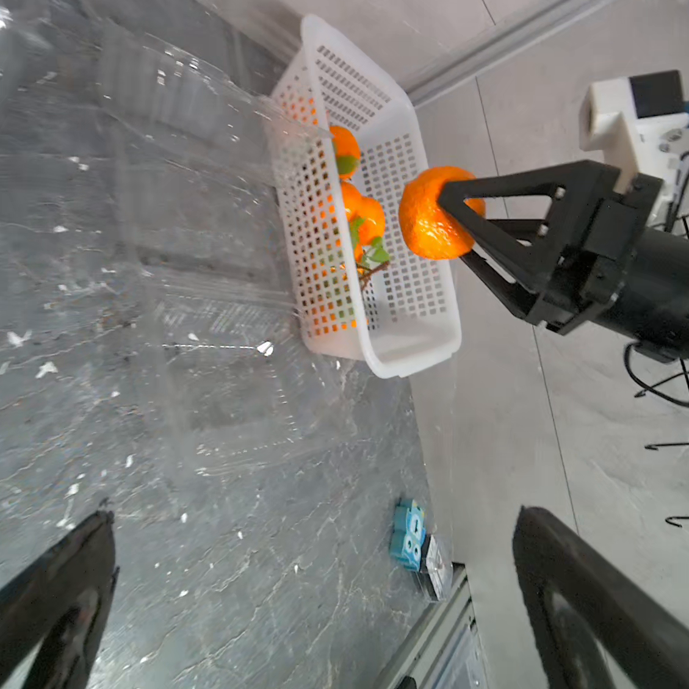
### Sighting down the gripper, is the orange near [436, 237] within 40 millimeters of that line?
No.

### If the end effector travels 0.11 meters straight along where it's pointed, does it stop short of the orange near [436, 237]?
Yes.

